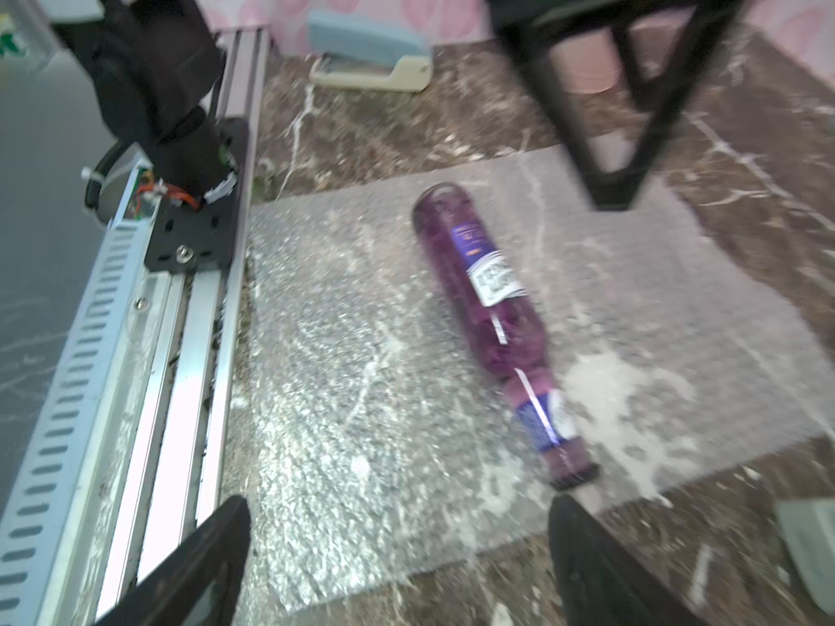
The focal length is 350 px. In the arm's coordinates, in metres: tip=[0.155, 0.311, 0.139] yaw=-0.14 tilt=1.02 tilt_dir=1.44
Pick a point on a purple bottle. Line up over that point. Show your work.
Purple bottle: at (492, 307)
Spot straight below the gripper: (402, 532)
Offset right in the picture: about 0.059 m
Offset up in the picture: about 0.114 m
Picture right, in the arm's axes = (cos(yaw), sin(yaw)) = (cos(-0.14), sin(-0.14)) = (0.990, -0.140)
Picture up, in the arm's axes = (-sin(yaw), cos(yaw)) = (0.140, 0.990)
Move = offset right * picture right + offset up * picture up = 0.059 * (0.990, -0.140) + 0.114 * (0.140, 0.990) = (0.074, 0.105) m
New position = tip + move = (0.155, 0.311) + (0.074, 0.105) = (0.229, 0.416) m
Length of the move = sqrt(0.074^2 + 0.105^2) = 0.128 m
Lined up before moving (within 0.02 m)? 0.128 >= 0.02, so no
